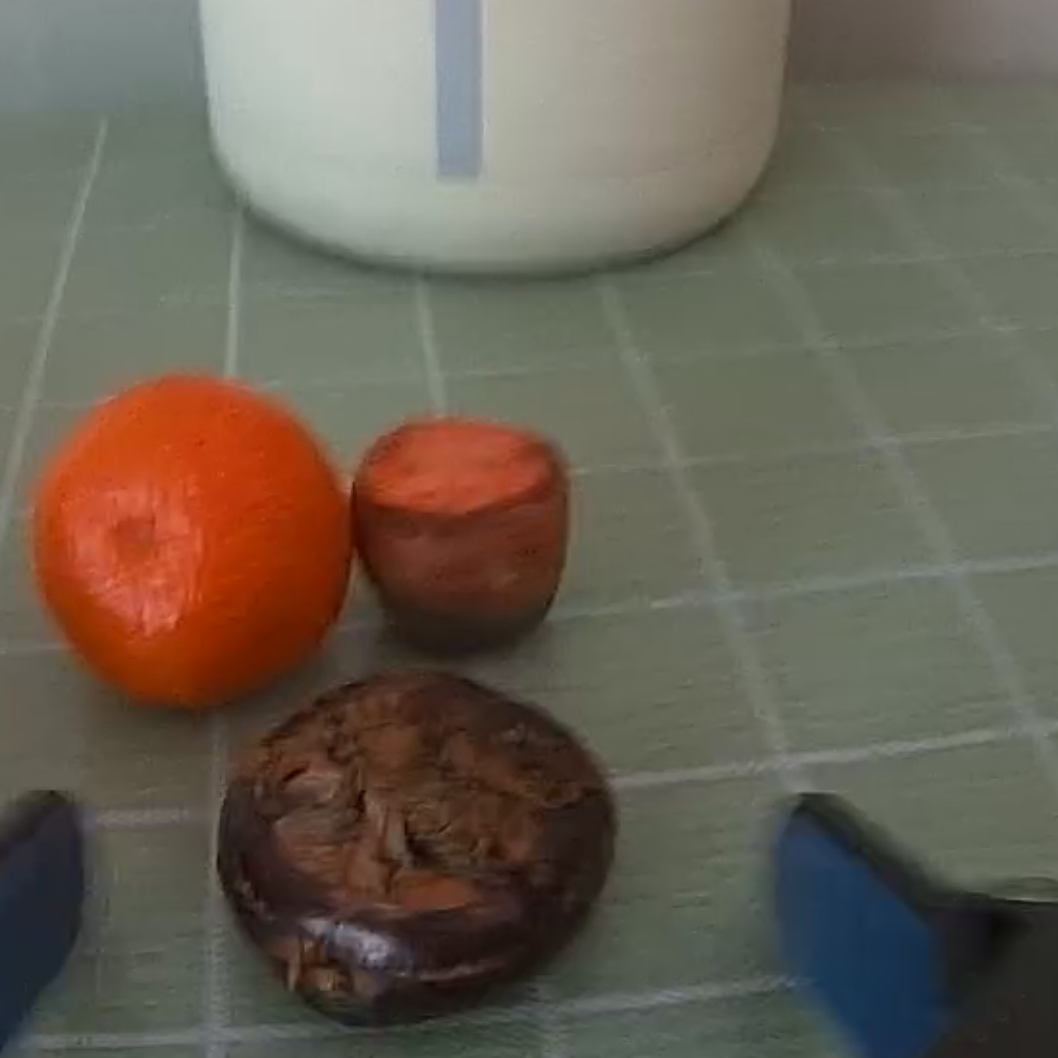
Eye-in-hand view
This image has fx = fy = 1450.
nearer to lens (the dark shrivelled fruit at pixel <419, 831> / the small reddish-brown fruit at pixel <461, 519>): the dark shrivelled fruit
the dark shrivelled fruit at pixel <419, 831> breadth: 0.040 meters
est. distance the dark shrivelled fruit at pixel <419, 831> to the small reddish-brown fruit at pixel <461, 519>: 0.051 meters
